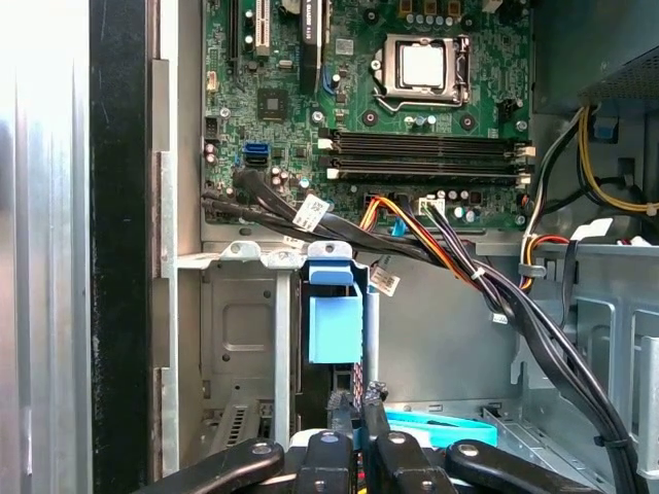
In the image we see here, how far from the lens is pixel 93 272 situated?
0.441ft

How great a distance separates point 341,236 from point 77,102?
22.3 cm

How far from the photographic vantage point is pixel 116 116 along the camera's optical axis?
134 millimetres

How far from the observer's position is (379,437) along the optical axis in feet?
0.375

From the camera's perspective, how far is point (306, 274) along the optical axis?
162mm

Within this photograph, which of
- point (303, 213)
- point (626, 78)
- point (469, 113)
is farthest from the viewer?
point (469, 113)

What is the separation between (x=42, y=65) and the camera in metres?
0.292

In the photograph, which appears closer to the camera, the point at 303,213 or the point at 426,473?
the point at 426,473

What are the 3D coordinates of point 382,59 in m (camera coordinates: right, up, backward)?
(0.039, 0.142, -0.300)

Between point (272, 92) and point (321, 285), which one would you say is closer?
point (321, 285)

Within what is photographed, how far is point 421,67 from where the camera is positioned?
300 millimetres

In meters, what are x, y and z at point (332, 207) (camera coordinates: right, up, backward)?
(0.002, 0.032, -0.297)

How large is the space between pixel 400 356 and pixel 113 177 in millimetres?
259

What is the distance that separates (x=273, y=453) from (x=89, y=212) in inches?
3.84

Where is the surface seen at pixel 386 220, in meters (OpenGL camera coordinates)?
(0.042, 0.023, -0.301)

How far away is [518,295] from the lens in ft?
0.804

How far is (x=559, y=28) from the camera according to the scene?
293 millimetres

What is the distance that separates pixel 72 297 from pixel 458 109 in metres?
0.323

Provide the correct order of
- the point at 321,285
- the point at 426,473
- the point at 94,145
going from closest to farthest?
1. the point at 426,473
2. the point at 94,145
3. the point at 321,285

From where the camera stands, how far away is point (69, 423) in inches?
11.96

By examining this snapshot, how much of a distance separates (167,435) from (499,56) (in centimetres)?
33.2

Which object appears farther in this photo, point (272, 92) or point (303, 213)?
point (272, 92)

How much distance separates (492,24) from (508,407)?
30.5 centimetres
